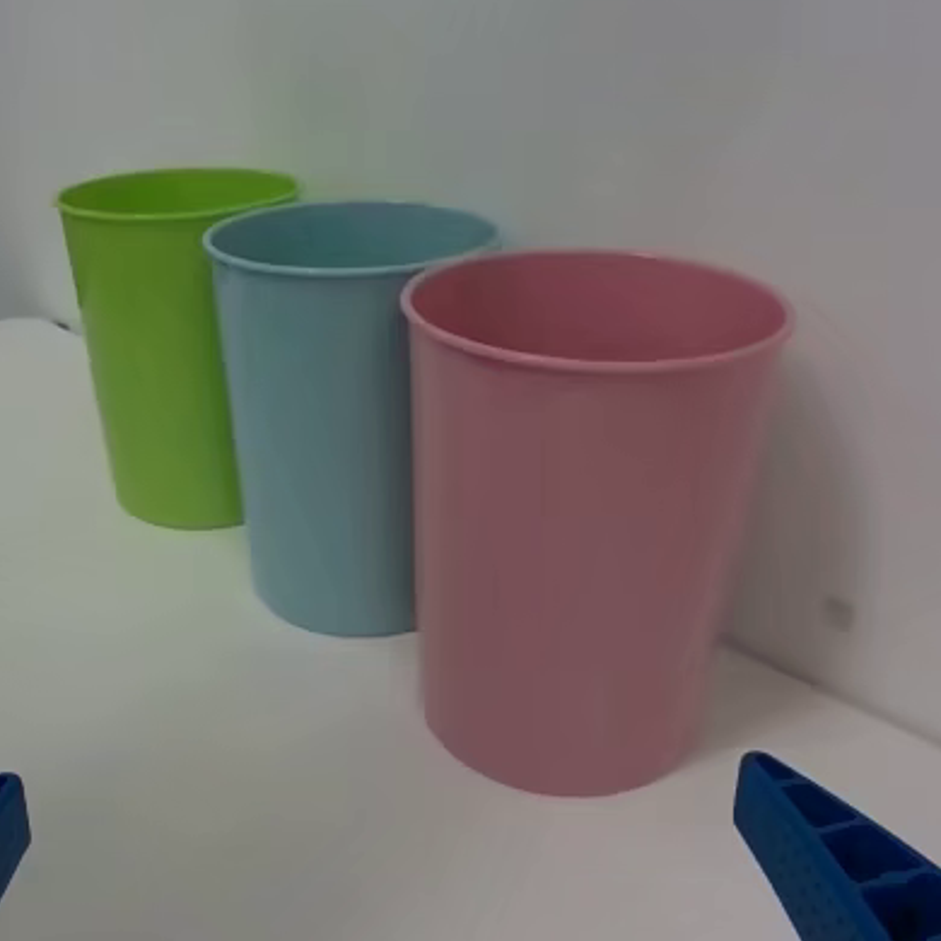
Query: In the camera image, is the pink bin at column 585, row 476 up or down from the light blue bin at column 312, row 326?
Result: Down.
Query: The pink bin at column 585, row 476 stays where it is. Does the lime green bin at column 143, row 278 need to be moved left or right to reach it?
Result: Right.
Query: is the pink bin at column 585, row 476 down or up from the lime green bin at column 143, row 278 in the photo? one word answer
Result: Down.
